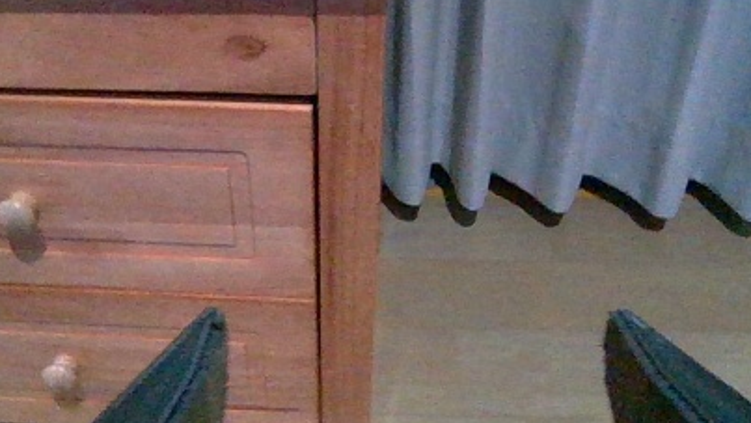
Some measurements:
Input: Operator check: the drawer seen at (146,194) left or right of TCP? Answer in a sentence.
Output: For alignment with the drawer seen at (146,194), the direction of travel is left.
Input: How far is the drawer seen at (146,194) in front of your fingers, counting only the gripper's forward direction? Answer in a sentence.
Output: The along-axis distance from the fingertips to the drawer seen at (146,194) works out to 32.7 cm.
